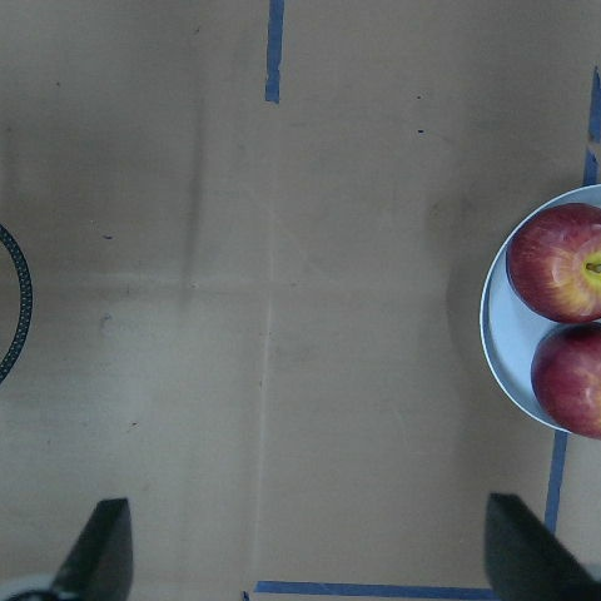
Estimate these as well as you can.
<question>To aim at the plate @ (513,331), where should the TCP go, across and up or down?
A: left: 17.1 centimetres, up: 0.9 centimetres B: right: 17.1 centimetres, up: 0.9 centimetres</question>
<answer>B</answer>
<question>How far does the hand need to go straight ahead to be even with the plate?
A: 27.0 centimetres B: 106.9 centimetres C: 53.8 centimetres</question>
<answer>A</answer>
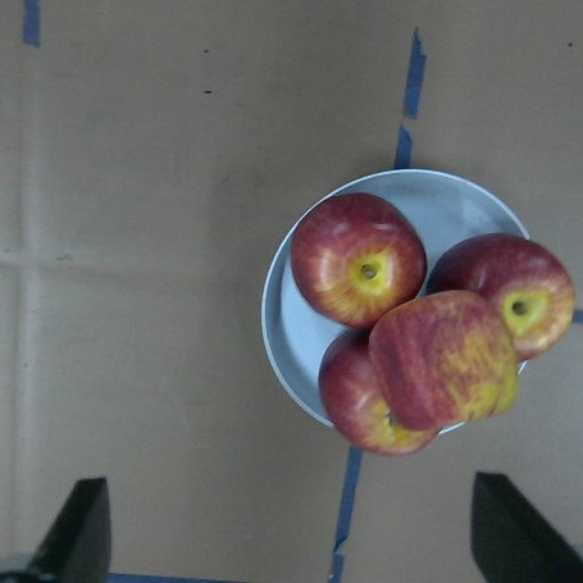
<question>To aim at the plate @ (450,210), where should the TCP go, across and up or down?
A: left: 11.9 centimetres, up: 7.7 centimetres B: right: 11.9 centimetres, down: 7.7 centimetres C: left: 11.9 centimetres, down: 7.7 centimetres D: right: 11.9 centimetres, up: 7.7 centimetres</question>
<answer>D</answer>
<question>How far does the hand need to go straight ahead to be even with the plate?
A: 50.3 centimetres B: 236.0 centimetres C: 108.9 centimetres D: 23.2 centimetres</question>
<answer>D</answer>
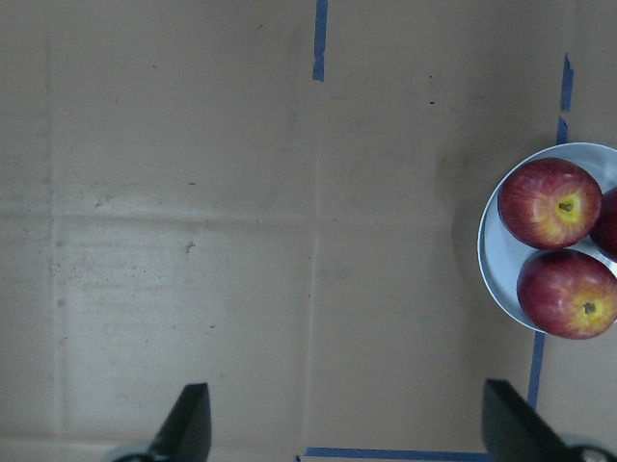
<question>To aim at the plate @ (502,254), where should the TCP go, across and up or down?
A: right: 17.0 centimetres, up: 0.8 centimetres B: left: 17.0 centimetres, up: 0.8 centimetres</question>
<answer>A</answer>
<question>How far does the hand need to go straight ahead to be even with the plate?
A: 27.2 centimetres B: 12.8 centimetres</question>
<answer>A</answer>
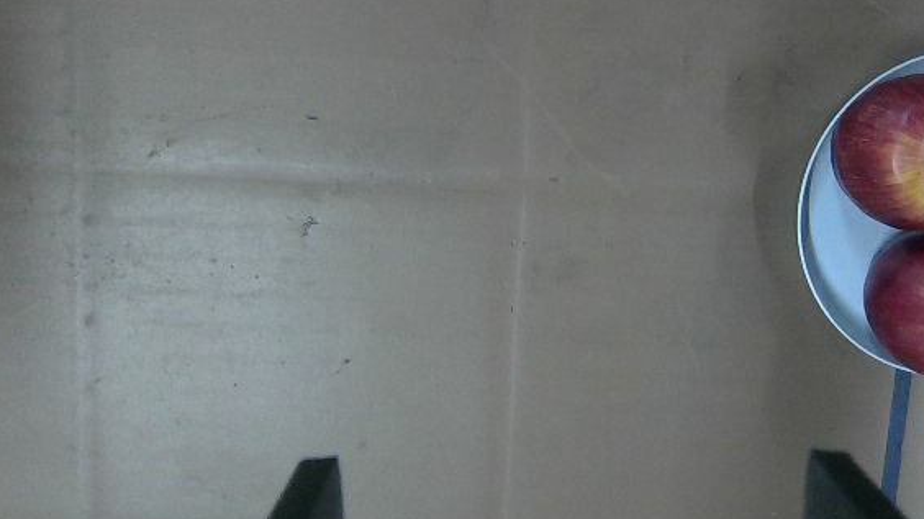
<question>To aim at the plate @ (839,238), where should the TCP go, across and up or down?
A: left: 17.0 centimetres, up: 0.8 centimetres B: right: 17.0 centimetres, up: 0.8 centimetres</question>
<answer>B</answer>
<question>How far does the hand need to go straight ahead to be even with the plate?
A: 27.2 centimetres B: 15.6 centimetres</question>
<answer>A</answer>
